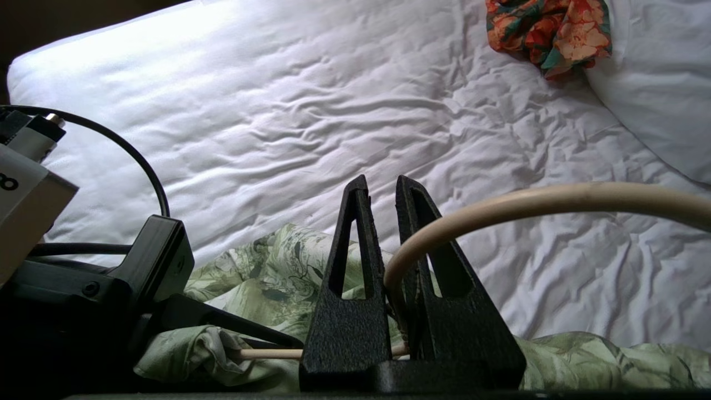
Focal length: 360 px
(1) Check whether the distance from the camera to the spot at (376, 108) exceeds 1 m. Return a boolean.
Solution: false
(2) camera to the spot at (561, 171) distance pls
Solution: 0.683 m
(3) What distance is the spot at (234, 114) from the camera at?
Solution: 0.653 m
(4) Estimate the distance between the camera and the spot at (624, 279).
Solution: 0.600 m
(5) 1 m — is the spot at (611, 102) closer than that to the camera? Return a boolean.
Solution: true
